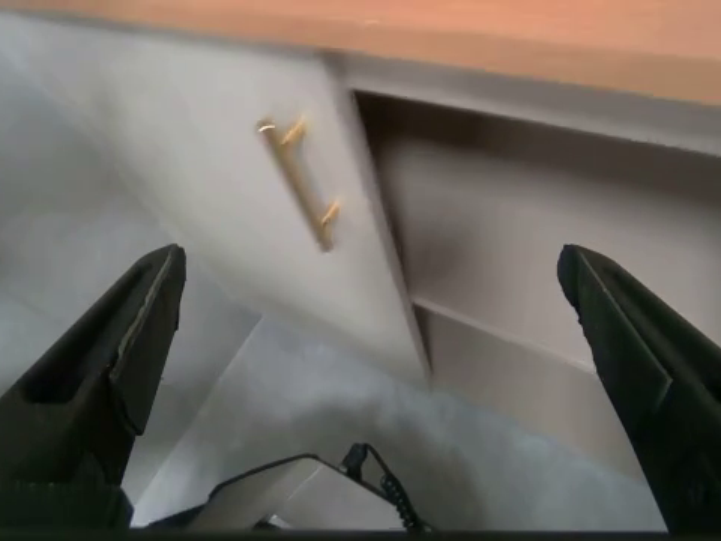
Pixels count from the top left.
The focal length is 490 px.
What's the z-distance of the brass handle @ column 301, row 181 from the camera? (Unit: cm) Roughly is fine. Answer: 42 centimetres from the camera.
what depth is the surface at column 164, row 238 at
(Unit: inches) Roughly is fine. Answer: That's 30 inches.
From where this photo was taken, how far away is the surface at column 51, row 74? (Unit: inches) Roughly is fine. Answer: Roughly 20 inches from the viewpoint.
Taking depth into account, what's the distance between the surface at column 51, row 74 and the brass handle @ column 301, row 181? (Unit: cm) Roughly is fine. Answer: My estimate is 32 centimetres.
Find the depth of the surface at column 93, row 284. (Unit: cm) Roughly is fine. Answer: It's roughly 70 centimetres from the lens.
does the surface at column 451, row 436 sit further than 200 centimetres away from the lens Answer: No
